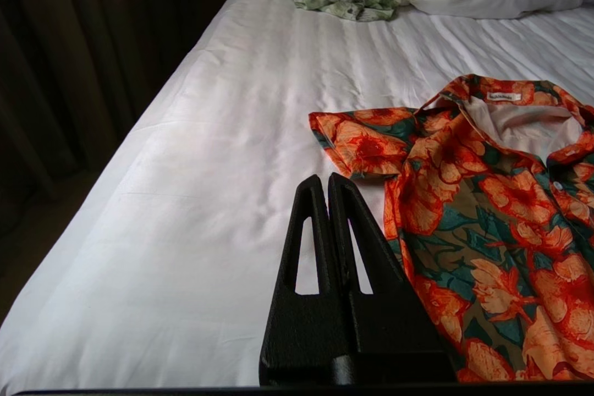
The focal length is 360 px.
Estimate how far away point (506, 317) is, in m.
0.32
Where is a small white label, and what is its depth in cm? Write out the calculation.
Position in the image: (511, 97)
Opposite edges: (488, 96), (521, 96)
Apparent size = 521 - 488 = 33 px
Actual size ≈ 5.9 cm
Depth = focal length × actual size / apparent size = 360 × 5.9 / 33 = 64.4 cm
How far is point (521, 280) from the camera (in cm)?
34.8
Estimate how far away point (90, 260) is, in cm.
29.5
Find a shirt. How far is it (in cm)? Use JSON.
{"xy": [511, 168], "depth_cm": 49.6}
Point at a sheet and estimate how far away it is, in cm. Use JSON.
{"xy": [137, 314], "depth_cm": 26.9}
